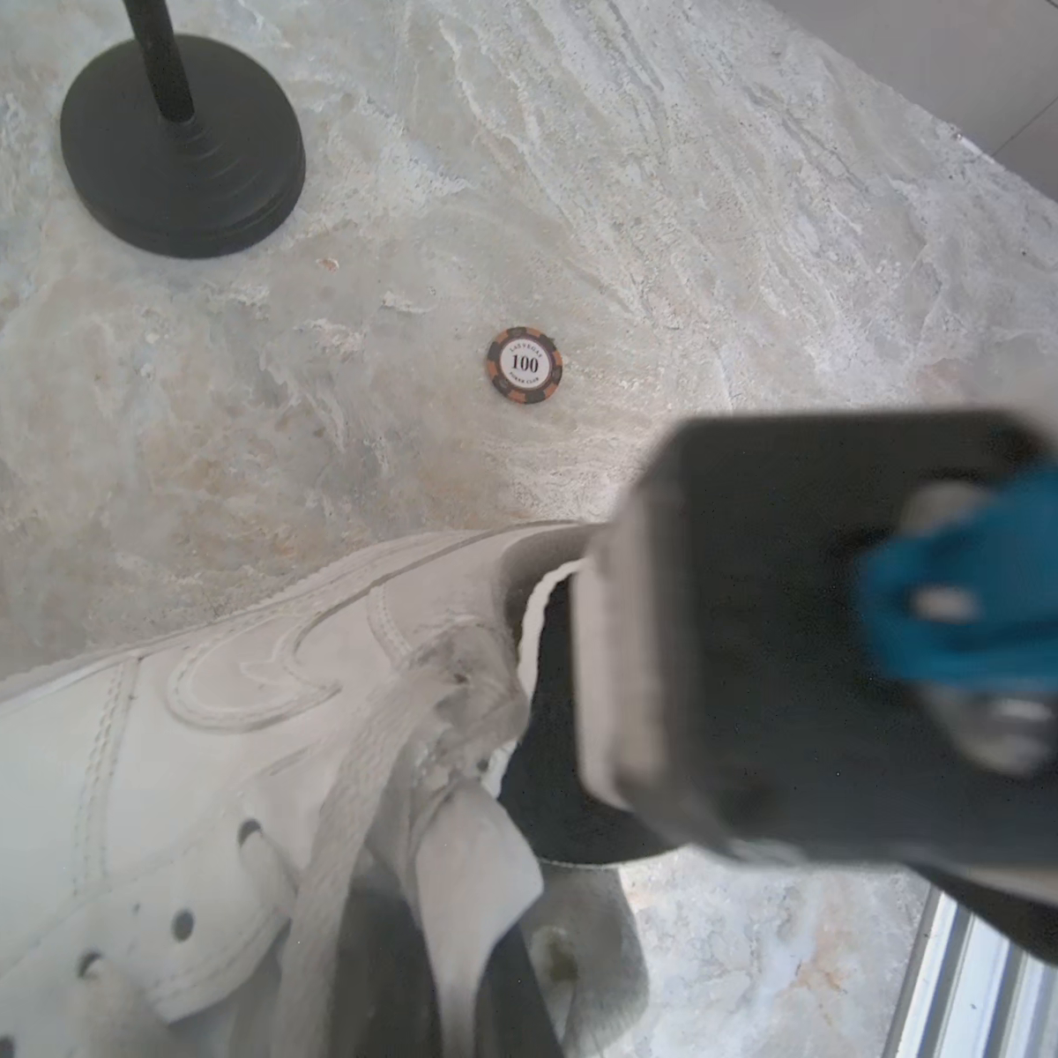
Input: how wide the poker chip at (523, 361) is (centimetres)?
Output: 4.0 cm
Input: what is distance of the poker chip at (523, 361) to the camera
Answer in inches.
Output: 11.9 in
